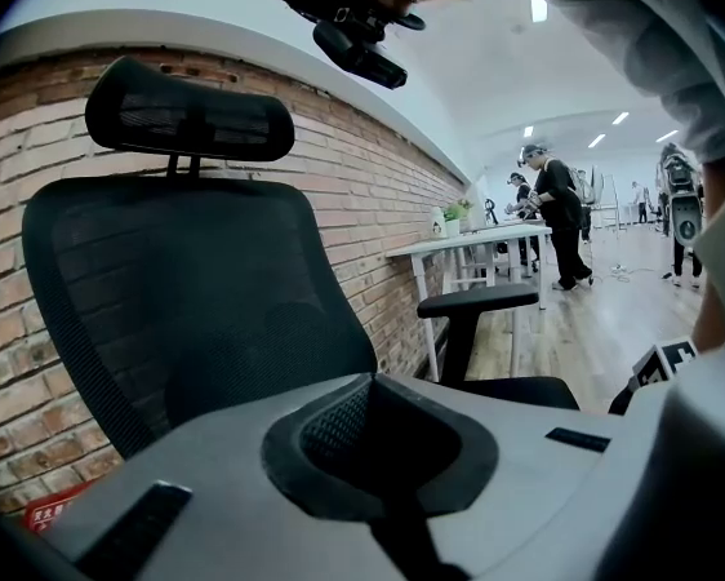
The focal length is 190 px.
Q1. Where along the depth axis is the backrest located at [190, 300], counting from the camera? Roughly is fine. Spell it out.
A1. Twenty-three centimetres

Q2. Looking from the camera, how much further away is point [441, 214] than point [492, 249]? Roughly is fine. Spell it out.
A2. Forty-two centimetres

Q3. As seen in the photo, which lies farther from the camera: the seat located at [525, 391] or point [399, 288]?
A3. Point [399, 288]

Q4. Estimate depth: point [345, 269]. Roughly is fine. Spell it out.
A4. Sixty-nine centimetres

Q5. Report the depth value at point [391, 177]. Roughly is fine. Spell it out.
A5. One hundred centimetres

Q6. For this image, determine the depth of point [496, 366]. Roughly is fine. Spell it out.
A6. Ninety-eight centimetres

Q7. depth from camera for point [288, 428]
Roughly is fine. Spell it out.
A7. Six centimetres

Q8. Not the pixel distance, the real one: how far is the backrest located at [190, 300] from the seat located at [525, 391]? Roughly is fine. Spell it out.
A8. Sixty centimetres

